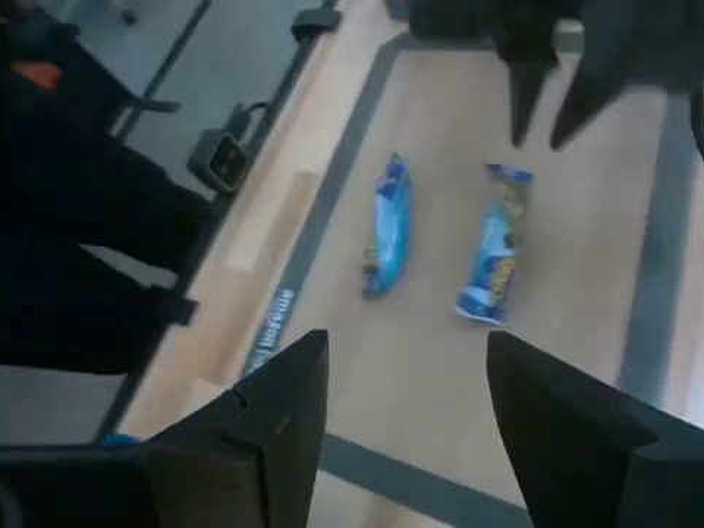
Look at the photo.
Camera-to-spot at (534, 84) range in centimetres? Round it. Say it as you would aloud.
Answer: Twenty-five centimetres.
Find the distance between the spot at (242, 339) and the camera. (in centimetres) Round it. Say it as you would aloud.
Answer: Forty-one centimetres.
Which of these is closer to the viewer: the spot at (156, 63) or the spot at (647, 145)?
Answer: The spot at (647, 145).
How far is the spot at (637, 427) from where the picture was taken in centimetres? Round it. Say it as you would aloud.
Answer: Six centimetres.
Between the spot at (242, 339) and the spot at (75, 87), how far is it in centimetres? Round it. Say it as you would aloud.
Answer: One hundred eighty-four centimetres.
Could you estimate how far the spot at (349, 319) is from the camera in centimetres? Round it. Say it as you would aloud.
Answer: Thirty-eight centimetres.
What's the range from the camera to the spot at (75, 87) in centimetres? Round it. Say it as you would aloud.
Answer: One hundred eighty centimetres.
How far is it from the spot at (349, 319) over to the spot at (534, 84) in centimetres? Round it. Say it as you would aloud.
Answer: Twenty-two centimetres.
